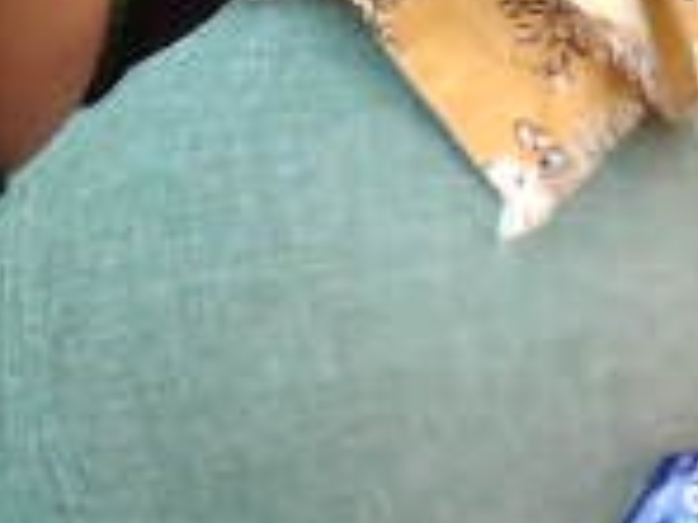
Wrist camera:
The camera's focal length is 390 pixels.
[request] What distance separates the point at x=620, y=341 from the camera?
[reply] 12.8 cm
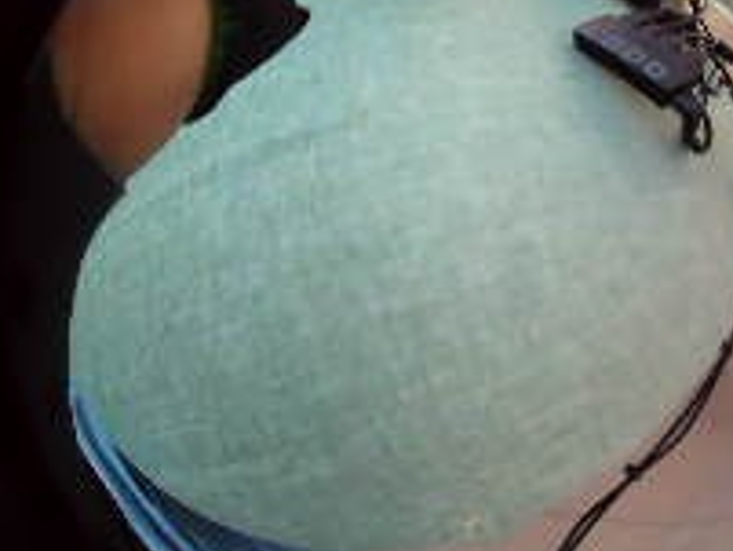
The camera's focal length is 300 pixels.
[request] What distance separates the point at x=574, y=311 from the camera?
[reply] 10.9 cm
